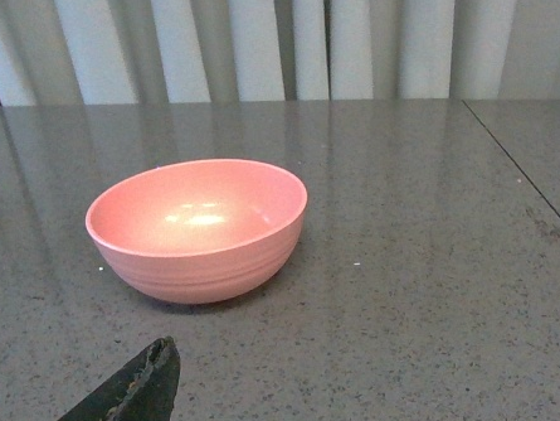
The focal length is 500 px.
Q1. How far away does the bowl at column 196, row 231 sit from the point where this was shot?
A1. Roughly 0.377 m.

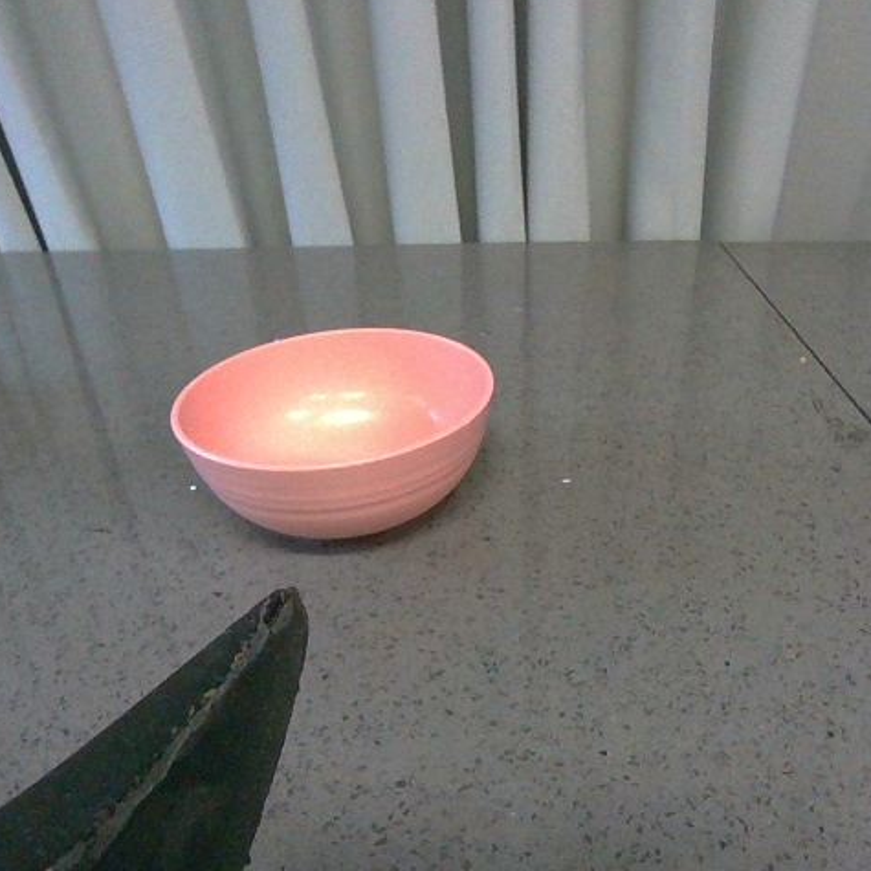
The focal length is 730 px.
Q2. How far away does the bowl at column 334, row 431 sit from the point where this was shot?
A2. Roughly 0.378 m.

